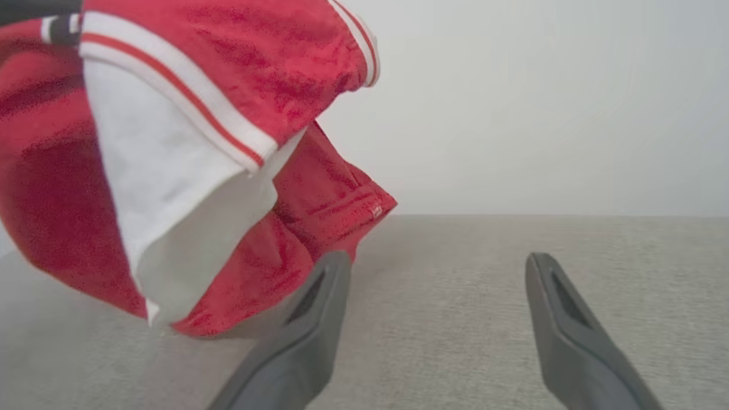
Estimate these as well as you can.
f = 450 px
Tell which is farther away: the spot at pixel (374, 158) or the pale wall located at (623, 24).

The spot at pixel (374, 158).

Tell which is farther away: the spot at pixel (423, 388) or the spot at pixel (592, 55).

The spot at pixel (592, 55).

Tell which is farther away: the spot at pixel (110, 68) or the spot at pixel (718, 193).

The spot at pixel (718, 193).

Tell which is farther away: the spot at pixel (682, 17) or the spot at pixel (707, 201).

The spot at pixel (707, 201).

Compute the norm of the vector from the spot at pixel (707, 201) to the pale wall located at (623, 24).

Approximately 21.8 cm.

